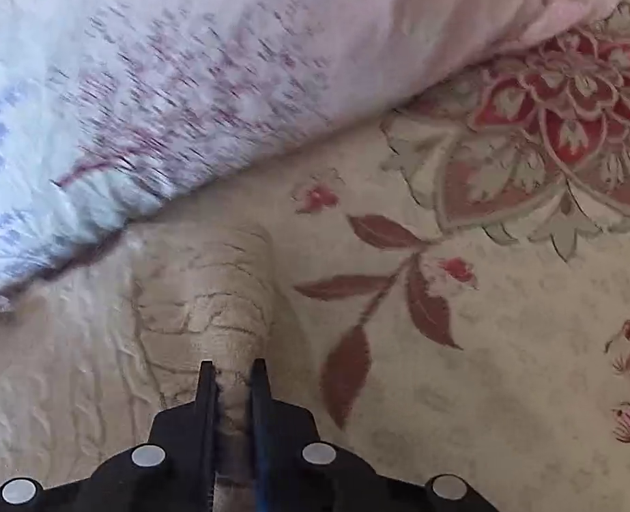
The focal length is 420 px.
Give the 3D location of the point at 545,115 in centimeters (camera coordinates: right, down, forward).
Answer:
(10.6, -6.1, 16.1)

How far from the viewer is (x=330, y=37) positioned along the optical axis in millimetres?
145

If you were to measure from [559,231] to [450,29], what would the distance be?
0.304 ft

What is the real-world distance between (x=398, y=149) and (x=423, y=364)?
3.78 inches

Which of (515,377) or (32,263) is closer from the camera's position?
(515,377)

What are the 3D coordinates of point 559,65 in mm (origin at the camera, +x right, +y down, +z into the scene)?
(123, -90, 164)

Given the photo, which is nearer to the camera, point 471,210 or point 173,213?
point 471,210

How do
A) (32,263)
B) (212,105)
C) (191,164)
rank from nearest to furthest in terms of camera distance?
(212,105) < (191,164) < (32,263)

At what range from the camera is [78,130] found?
0.16 metres

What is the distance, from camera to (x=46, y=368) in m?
0.15

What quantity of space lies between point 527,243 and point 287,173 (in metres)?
0.12

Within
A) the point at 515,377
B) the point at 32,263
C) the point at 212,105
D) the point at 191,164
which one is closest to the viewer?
the point at 515,377

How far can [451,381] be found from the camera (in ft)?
0.45

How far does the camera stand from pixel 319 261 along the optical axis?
0.18 meters

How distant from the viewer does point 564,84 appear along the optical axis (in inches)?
6.31

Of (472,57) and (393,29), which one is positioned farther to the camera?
(472,57)

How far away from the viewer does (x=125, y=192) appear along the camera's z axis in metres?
0.19

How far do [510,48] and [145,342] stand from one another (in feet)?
0.69

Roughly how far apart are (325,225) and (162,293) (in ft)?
0.26

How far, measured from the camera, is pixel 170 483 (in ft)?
0.21

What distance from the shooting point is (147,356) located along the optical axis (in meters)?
0.13

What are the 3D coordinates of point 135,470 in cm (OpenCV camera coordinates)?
(-2.9, 3.7, 6.0)

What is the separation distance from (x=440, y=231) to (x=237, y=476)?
0.12m
